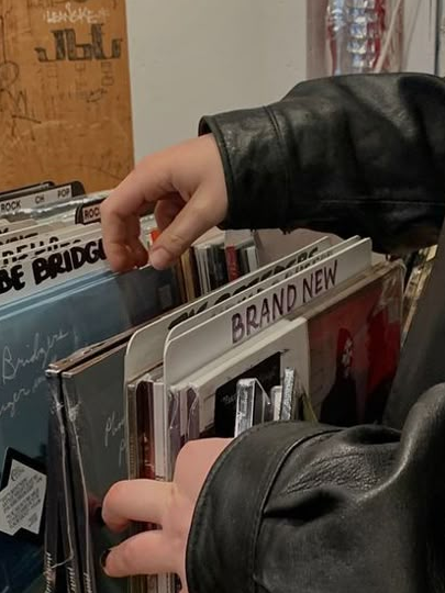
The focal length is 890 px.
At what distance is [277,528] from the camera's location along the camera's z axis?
487mm

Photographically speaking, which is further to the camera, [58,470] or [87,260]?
[87,260]

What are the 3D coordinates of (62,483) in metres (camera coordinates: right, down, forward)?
(-0.13, 0.16, 0.73)

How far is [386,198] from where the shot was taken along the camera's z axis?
0.99m

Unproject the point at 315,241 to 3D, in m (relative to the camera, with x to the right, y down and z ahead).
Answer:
(0.11, -0.07, 1.11)

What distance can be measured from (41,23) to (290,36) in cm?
53

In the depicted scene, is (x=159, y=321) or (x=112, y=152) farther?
(x=112, y=152)

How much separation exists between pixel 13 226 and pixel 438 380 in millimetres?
627

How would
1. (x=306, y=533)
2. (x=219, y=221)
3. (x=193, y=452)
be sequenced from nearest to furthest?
(x=306, y=533)
(x=193, y=452)
(x=219, y=221)

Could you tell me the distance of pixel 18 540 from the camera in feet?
2.75

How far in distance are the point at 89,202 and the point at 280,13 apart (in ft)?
2.76

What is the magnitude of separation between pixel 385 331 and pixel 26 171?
1.21 meters

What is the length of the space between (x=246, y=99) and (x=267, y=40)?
0.39 feet

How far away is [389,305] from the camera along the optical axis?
3.41 ft

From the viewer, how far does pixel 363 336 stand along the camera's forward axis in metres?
0.97

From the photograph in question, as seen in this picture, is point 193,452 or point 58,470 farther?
point 58,470

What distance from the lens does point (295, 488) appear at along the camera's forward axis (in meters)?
0.49

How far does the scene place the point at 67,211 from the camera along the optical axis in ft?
3.92

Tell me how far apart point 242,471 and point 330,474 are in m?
0.06

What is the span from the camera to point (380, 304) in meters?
1.02

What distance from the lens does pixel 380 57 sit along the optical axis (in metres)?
1.70

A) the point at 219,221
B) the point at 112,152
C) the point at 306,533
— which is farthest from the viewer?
the point at 112,152

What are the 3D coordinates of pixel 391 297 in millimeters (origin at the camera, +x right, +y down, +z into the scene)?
(196, 2, 1042)
